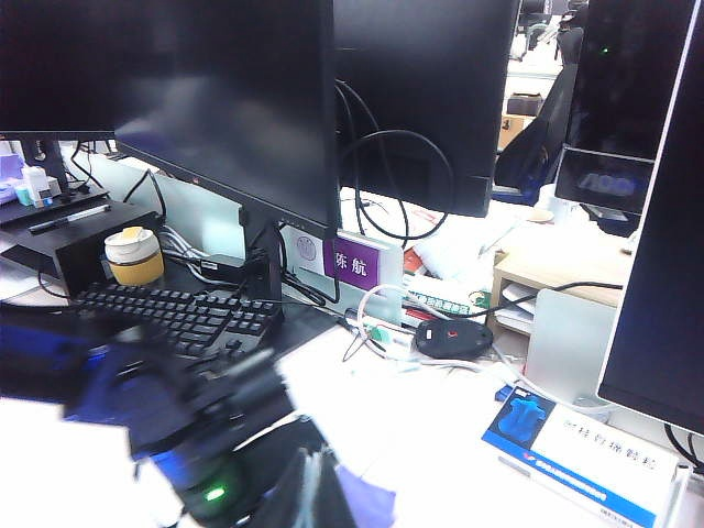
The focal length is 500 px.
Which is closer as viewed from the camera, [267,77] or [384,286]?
[267,77]

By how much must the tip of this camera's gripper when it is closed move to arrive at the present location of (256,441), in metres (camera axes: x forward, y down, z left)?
(0.337, 0.118, 0.079)

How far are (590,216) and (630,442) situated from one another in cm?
92.2

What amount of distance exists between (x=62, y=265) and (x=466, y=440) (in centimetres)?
70.1

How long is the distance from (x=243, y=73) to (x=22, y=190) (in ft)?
2.202

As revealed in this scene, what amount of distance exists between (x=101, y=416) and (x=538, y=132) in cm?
210.2

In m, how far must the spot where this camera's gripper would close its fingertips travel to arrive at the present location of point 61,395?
0.283

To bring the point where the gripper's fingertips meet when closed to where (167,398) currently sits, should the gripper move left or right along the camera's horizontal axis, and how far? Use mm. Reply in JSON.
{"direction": "left", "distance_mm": 120}

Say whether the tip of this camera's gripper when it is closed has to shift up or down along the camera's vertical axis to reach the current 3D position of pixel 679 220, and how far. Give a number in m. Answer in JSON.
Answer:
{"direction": "up", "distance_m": 0.067}

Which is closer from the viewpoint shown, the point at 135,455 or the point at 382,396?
the point at 135,455

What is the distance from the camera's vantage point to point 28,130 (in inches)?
35.62

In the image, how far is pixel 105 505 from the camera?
54.2 centimetres

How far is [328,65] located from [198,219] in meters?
0.630

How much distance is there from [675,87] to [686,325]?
173mm

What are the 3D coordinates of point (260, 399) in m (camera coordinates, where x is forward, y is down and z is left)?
(0.378, 0.104, 0.074)

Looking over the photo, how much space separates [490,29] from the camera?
0.616 metres

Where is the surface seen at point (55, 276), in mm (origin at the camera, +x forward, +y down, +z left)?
(872, 25, 525)

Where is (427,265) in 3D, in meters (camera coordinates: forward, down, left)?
(0.828, 0.006, -0.115)

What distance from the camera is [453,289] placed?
2.595 ft

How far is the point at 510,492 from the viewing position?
1.804 ft

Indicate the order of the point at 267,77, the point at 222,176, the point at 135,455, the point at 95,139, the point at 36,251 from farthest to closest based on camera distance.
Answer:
the point at 95,139, the point at 36,251, the point at 222,176, the point at 267,77, the point at 135,455

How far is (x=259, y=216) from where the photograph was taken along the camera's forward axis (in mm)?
694

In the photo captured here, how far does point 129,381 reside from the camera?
32.5 centimetres

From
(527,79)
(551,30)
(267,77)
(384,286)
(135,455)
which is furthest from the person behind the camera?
(551,30)

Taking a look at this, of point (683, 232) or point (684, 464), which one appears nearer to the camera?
point (683, 232)

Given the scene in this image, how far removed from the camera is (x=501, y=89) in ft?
2.110

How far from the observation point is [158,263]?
2.933ft
